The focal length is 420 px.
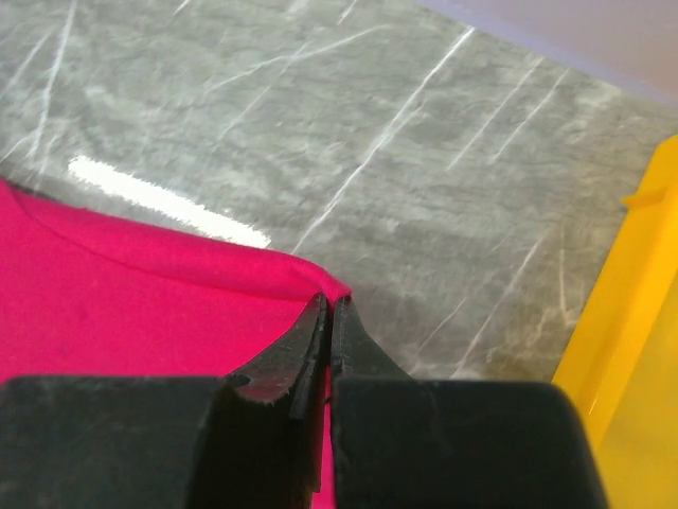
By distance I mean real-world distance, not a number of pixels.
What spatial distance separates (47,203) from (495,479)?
29.1 cm

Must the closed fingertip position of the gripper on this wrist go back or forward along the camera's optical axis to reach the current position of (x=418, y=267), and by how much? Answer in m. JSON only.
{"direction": "forward", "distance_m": 0.096}

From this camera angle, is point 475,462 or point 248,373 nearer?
point 475,462

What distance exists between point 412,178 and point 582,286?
0.119 m

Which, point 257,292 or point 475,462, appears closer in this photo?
point 475,462

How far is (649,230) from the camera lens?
211mm

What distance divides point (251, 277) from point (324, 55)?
0.460 feet

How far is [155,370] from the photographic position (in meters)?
0.241

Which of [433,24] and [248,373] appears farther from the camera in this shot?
[433,24]

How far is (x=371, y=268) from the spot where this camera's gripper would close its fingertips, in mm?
98

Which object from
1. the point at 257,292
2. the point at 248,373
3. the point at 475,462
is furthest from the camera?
the point at 257,292

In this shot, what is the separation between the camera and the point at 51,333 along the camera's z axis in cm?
24.4

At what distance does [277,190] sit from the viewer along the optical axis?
0.248m

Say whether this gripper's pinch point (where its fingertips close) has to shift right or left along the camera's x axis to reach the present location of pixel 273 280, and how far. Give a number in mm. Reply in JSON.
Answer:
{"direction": "left", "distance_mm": 36}

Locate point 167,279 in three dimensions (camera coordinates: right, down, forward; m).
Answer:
(-0.105, 0.016, 0.244)

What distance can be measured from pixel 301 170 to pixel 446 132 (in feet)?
0.295

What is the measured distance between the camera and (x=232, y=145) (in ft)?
0.816

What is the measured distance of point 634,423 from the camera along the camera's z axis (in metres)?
0.239

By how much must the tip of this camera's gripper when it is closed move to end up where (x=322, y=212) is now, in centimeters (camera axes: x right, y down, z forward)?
(-0.9, -4.2, 9.8)

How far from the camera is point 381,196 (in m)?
0.247

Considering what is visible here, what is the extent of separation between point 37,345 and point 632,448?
353 millimetres

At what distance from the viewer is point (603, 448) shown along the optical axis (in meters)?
0.239

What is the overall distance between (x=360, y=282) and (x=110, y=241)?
0.491 ft

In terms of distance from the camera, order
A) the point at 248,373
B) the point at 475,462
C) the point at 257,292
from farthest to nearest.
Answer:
the point at 257,292
the point at 248,373
the point at 475,462

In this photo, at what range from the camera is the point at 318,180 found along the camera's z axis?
24.8cm

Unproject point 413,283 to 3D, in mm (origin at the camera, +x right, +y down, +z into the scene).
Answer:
(39, 18, 245)

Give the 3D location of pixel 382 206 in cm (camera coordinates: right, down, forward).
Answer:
(2.1, -2.7, 24.7)
